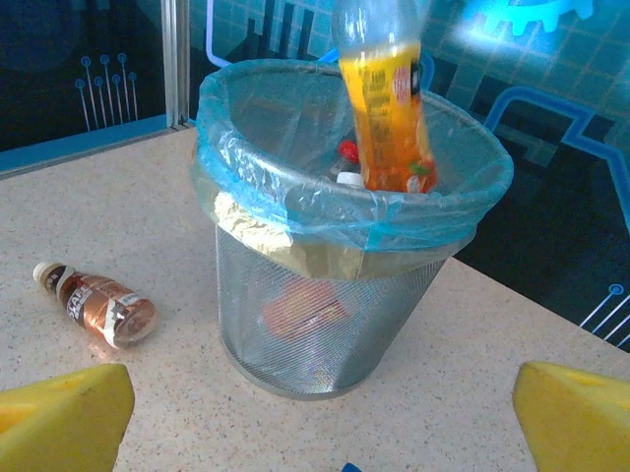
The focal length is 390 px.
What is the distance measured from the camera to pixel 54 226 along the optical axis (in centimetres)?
54.7

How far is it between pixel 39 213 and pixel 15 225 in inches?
1.45

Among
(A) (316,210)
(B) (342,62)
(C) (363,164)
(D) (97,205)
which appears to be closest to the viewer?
(A) (316,210)

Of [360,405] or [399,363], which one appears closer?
[360,405]

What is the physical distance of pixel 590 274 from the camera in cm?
56.9

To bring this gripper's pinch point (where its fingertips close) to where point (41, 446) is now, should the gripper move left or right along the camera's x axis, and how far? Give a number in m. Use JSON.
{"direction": "left", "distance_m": 0.048}

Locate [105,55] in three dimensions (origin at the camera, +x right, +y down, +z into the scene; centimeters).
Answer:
(-40.9, -35.8, 74.0)

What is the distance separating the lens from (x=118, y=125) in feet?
2.73

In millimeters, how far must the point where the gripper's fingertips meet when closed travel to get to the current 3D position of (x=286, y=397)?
355

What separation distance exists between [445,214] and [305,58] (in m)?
0.55

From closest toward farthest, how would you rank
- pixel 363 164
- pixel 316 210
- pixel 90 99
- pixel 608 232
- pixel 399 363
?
pixel 316 210 < pixel 363 164 < pixel 399 363 < pixel 608 232 < pixel 90 99

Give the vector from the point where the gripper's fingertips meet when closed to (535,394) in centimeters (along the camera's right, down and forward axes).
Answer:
(4.8, 0.0, -0.7)

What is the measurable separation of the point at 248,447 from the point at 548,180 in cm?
52.5

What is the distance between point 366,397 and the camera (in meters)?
0.44

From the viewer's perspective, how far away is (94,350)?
0.42 m

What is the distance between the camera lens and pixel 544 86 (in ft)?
1.67

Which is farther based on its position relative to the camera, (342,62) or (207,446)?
(207,446)

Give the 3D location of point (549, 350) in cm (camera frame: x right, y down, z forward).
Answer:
(33.9, 16.1, 55.4)

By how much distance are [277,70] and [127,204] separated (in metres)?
0.36

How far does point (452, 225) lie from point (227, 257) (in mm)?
183

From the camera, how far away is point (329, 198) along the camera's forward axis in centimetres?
23.2

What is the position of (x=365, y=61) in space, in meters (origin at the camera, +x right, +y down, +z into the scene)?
(0.036, -0.129, 0.278)

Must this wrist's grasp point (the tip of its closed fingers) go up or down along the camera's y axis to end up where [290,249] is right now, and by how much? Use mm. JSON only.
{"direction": "up", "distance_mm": 29}

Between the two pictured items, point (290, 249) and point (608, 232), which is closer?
point (290, 249)

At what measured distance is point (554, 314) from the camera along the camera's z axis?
0.62 meters

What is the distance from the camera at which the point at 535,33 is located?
491 millimetres

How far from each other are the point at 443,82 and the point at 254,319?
1.499 feet
